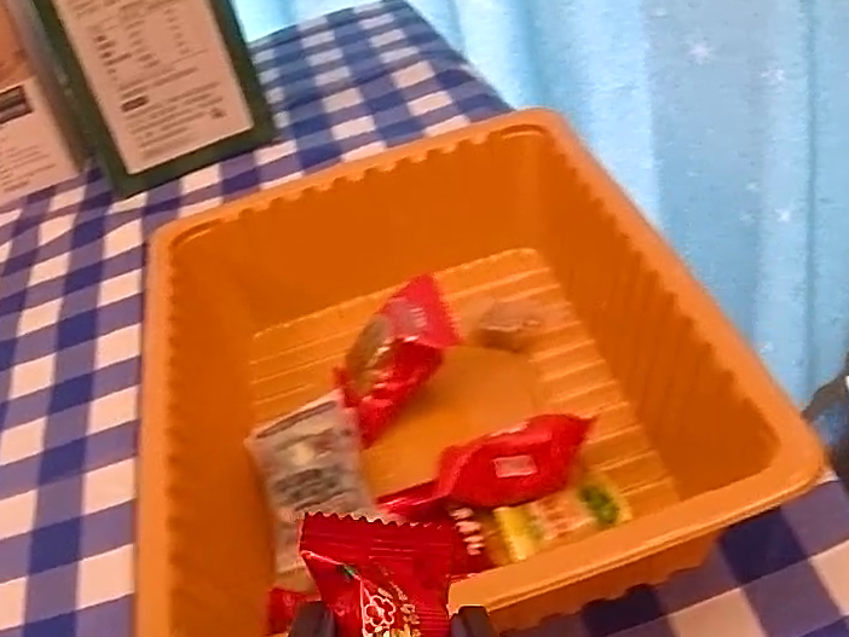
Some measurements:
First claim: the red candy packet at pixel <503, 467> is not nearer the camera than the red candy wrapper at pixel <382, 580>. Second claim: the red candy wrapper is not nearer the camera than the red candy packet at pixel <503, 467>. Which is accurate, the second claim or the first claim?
The first claim.
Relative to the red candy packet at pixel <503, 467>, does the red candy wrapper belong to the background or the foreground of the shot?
The foreground.
